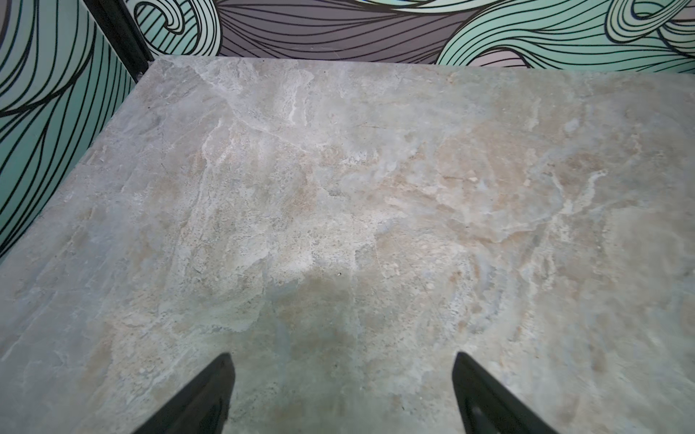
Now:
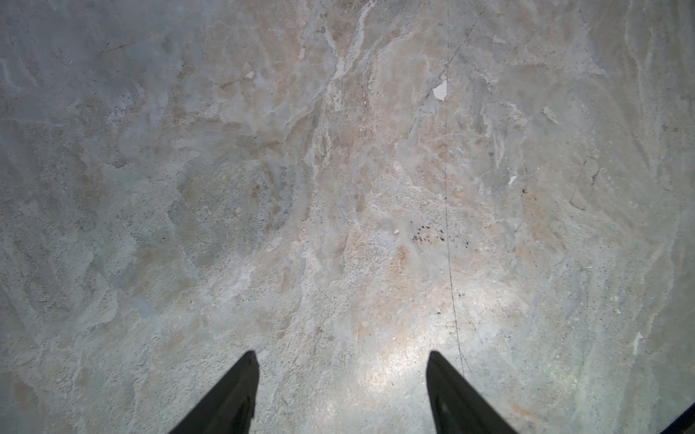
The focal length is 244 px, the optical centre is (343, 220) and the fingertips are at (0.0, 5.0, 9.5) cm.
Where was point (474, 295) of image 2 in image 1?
out of view
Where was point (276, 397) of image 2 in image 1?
out of view
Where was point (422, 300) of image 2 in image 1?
out of view
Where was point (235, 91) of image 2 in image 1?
[456, 184]
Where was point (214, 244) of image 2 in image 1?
[390, 309]
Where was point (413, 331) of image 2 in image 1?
out of view
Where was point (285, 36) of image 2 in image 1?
[512, 166]
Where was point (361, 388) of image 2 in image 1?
out of view
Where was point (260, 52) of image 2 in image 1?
[486, 168]
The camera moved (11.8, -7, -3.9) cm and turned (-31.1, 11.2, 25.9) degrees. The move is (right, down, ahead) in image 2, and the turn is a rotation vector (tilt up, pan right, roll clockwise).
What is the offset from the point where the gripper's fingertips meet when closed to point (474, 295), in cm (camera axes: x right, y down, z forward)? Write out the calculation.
Same point in image 1: out of view, so can't triangulate
Estimated depth ≈ 23.7 cm
Right of the camera ≈ 12.8 cm
Down from the camera ≈ 6.9 cm
From the fingertips = (right, down, depth) - fingertips = (12.8, 6.9, 23.7) - (0.0, 5.0, 9.5) = (12.8, 1.9, 14.2) cm
Would closing now pinch that exact spot? no
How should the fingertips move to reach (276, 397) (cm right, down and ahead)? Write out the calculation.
Same point in image 1: out of view, so can't triangulate
Estimated depth ≈ 21.8 cm
Right of the camera ≈ -6.0 cm
Down from the camera ≈ 14.9 cm
From the fingertips = (right, down, depth) - fingertips = (-6.0, 14.9, 21.8) - (0.0, 5.0, 9.5) = (-6.0, 9.9, 12.3) cm
Would closing now pinch that exact spot? no
